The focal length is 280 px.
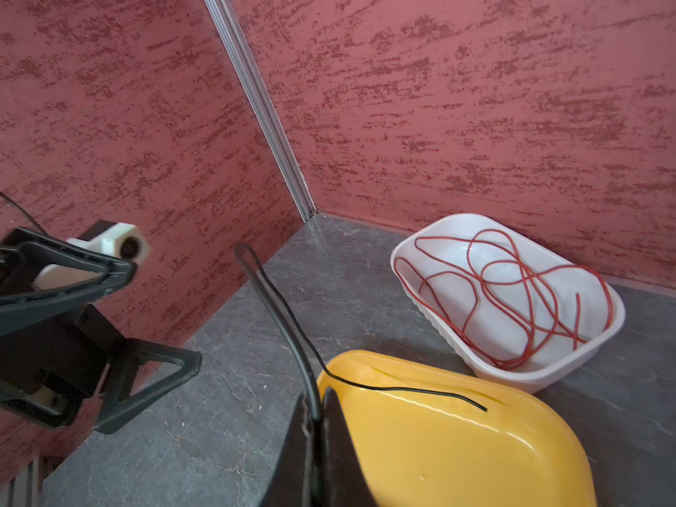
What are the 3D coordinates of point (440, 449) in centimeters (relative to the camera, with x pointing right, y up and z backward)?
(10.7, -19.7, -32.3)

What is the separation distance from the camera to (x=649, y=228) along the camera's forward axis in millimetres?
360

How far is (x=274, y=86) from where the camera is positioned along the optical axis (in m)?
0.592

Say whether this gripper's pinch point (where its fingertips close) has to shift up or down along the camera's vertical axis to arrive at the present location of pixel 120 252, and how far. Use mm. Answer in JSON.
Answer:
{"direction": "up", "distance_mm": 49}

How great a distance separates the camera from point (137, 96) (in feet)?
1.544

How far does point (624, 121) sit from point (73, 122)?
0.722 meters

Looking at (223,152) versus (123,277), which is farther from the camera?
(223,152)

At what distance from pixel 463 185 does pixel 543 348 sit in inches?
9.28

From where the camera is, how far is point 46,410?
0.581ft

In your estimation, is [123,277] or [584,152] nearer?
[123,277]

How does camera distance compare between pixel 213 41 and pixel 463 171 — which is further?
pixel 213 41

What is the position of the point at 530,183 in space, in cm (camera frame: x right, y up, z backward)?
(25.5, 8.7, -40.4)

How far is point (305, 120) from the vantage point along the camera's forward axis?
1.969ft

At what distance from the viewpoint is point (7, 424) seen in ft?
1.437

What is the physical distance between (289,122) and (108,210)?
1.309 feet

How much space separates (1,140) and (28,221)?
0.372 ft

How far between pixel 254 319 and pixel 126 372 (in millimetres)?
342

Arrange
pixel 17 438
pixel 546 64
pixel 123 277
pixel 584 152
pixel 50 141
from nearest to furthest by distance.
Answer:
pixel 123 277 → pixel 546 64 → pixel 584 152 → pixel 50 141 → pixel 17 438

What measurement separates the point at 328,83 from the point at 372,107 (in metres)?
0.097

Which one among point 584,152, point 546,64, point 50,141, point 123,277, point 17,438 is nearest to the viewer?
point 123,277

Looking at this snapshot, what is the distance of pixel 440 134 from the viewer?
0.435 meters

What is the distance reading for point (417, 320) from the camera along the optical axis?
0.444m

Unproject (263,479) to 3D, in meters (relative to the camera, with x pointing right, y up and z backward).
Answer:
(-0.094, -0.263, -0.353)

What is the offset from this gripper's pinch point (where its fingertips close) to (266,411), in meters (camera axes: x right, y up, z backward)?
(-0.096, -0.168, -0.318)

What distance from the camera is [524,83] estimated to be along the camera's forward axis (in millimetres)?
335

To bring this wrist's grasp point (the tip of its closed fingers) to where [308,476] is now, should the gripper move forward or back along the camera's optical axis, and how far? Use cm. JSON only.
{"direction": "back", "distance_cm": 3.3}

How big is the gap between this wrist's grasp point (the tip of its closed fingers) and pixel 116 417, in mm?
189
